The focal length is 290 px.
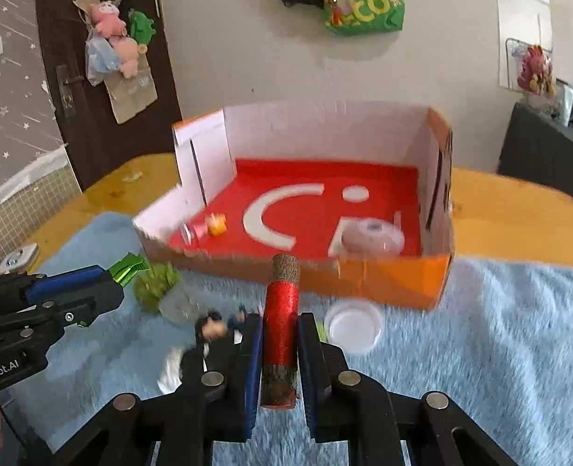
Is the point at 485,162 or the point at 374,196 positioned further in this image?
the point at 485,162

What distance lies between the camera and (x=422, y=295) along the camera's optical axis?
179mm

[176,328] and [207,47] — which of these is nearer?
[176,328]

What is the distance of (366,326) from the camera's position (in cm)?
18.6

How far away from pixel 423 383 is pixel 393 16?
3.974ft

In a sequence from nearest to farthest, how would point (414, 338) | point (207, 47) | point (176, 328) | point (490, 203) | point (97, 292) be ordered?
point (97, 292)
point (414, 338)
point (176, 328)
point (490, 203)
point (207, 47)

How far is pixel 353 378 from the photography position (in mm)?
75

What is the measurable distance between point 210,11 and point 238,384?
1586mm

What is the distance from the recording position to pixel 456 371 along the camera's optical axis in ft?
0.479

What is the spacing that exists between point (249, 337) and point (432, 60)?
1339 mm

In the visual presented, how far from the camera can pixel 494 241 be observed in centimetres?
25.0

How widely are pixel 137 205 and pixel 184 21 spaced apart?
1.358 m

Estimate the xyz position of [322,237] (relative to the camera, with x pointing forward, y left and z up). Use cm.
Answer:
(27.3, -3.4, -0.4)

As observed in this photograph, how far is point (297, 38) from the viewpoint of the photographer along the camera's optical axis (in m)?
1.086

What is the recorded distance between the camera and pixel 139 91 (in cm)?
125.2

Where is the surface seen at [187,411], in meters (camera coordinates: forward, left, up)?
(0.060, 0.025, -0.045)

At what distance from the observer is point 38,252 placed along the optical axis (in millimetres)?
338

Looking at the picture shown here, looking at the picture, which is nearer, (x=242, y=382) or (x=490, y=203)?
(x=242, y=382)

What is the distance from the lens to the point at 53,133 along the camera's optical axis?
847 millimetres

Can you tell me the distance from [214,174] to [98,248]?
0.182m

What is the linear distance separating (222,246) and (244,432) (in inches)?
8.94

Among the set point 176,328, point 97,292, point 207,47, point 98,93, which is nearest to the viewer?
point 97,292

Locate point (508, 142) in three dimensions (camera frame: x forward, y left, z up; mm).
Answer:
(982, -1013, 428)
